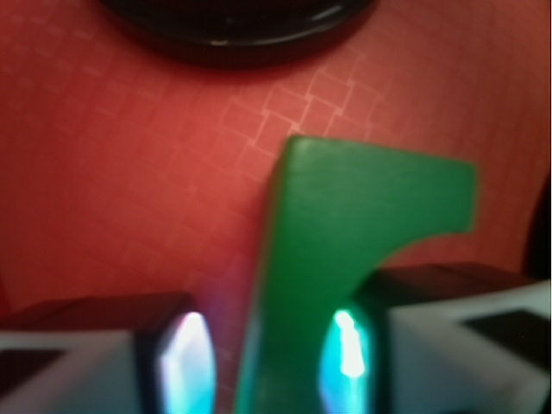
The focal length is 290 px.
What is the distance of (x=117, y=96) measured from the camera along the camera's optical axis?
7.7 cm

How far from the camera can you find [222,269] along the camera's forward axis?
0.077 meters

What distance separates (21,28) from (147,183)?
0.211 feet

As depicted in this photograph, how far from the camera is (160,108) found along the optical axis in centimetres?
7.7

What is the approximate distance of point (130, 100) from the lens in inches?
3.03

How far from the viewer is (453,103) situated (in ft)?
0.264

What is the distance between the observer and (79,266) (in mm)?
75

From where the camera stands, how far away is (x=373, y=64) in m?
0.080

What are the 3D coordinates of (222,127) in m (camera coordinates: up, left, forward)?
(0.023, 0.011, 0.078)

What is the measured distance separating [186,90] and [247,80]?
0.056 ft

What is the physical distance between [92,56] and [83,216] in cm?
4.6

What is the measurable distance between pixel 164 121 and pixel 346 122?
0.050 metres

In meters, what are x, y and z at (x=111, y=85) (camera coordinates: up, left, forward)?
(0.035, 0.042, 0.077)

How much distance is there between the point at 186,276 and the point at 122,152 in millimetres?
38

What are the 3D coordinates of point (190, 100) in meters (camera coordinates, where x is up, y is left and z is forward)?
(0.030, 0.020, 0.077)

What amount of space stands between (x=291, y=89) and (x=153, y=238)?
5.6 cm

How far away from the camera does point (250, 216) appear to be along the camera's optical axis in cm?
7.7

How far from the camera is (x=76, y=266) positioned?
2.96 inches
